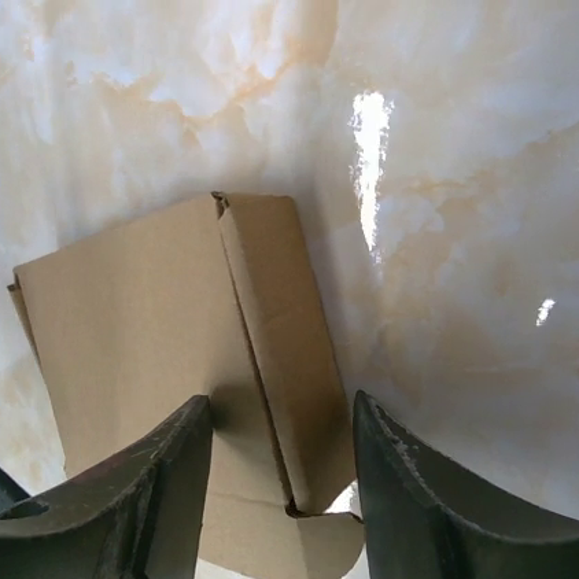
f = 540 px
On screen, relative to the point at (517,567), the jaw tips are higher.
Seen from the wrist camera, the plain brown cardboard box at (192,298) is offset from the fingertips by 2.4cm left.
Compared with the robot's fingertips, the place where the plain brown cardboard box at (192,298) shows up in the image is higher.
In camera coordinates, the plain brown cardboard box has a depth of 14.1cm.
